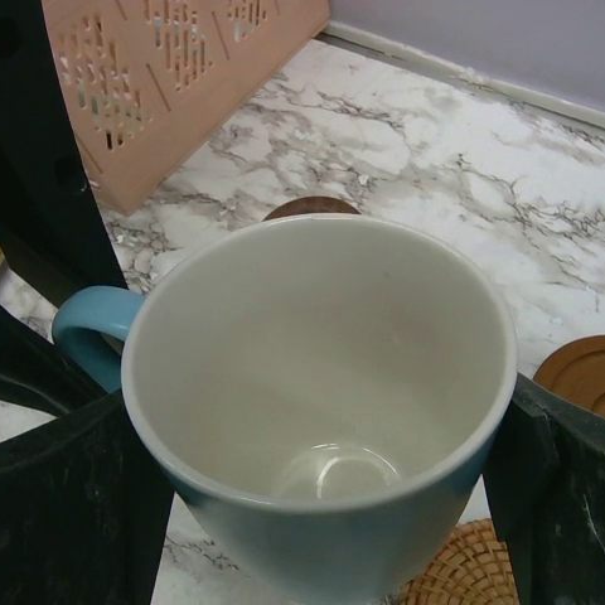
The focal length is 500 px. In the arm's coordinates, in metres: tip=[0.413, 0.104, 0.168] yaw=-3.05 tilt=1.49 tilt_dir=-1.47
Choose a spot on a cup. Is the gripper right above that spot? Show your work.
Cup: pixel (316, 374)
Going straight down, the gripper lands at: (332, 368)
Offset right in the picture: about -0.005 m
Offset up in the picture: about -0.001 m
Picture right, in the arm's axes = (cos(yaw), sin(yaw)) = (cos(-3.05), sin(-3.05)) = (-0.996, -0.091)
Picture up, in the arm's axes = (-sin(yaw), cos(yaw)) = (0.091, -0.996)
Move = offset right * picture right + offset up * picture up = -0.005 * (-0.996, -0.091) + (-0.001) * (0.091, -0.996) = (0.005, 0.001) m
Goal = tip + move = (0.413, 0.104) + (0.005, 0.001) = (0.418, 0.105) m
Length of the move = sqrt(0.005^2 + 0.001^2) = 0.005 m
Lined up (within 0.02 m)? 0.005 < 0.02, so yes
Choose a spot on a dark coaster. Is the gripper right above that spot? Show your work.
Dark coaster: pixel (305, 204)
Going straight down, the gripper lands at: (332, 368)
Offset right in the picture: about -0.041 m
Offset up in the picture: about 0.219 m
Picture right, in the arm's axes = (cos(yaw), sin(yaw)) = (cos(-3.05), sin(-3.05)) = (-0.996, -0.091)
Picture up, in the arm's axes = (-sin(yaw), cos(yaw)) = (0.091, -0.996)
Move = offset right * picture right + offset up * picture up = -0.041 * (-0.996, -0.091) + 0.219 * (0.091, -0.996) = (0.061, -0.214) m
Goal = tip + move = (0.413, 0.104) + (0.061, -0.214) = (0.474, -0.110) m
Length of the move = sqrt(0.061^2 + (-0.214)^2) = 0.223 m
Lined up (within 0.02 m)? 0.223 >= 0.02, so no
